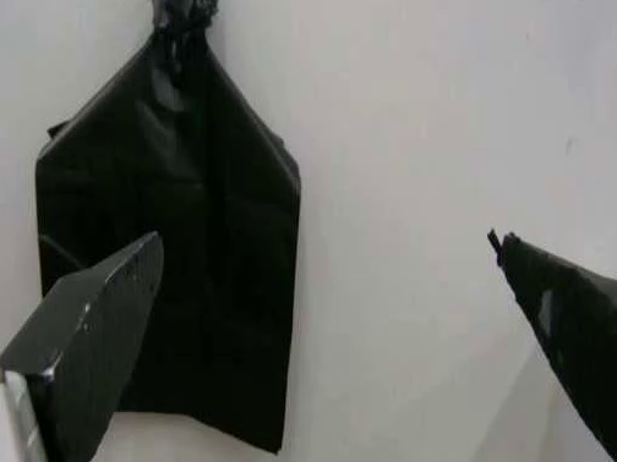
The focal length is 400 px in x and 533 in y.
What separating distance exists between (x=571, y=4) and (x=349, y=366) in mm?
399

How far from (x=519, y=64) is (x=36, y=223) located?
1.971ft

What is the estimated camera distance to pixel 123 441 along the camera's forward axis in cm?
54.2

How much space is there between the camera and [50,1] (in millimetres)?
445

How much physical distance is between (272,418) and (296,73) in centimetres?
31.0

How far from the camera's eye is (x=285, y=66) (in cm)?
45.8

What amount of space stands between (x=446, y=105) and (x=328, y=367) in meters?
0.280

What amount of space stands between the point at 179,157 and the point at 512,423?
1.615 ft

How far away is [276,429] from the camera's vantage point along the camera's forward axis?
0.485 metres

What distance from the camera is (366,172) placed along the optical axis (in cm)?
47.8

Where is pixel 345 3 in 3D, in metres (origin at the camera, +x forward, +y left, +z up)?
(0.447, -0.040, 0.190)

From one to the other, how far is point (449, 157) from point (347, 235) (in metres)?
0.138

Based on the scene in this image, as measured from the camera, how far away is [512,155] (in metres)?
0.474

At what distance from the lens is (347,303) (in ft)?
1.658

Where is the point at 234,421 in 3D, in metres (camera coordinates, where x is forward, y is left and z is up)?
(0.493, 0.095, -0.180)

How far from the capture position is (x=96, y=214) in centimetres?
45.0

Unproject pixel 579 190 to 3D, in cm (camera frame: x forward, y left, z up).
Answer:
(47.9, -31.5, 3.6)

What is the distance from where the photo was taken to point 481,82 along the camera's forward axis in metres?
0.461
